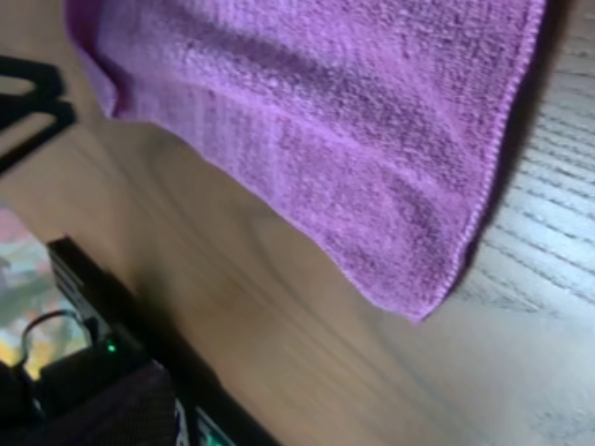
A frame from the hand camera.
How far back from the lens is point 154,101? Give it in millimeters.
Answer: 347
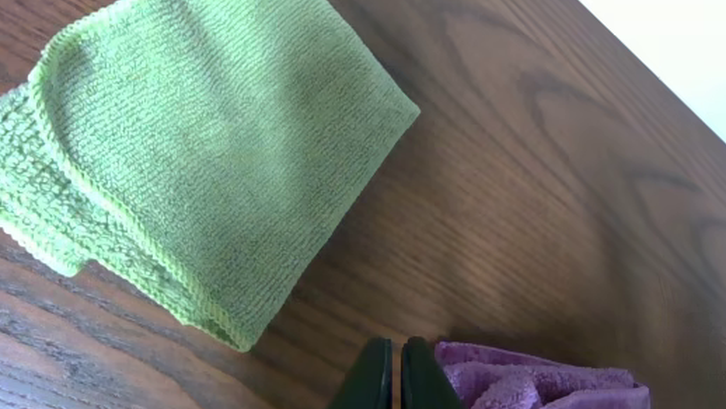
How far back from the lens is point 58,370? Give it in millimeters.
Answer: 180
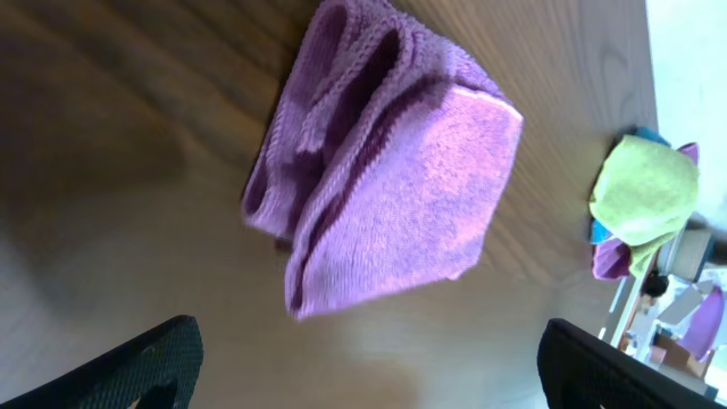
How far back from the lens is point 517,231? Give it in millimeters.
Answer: 352
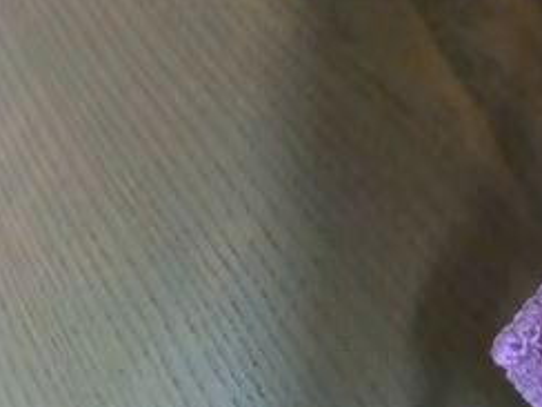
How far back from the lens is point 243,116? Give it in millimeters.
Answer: 162
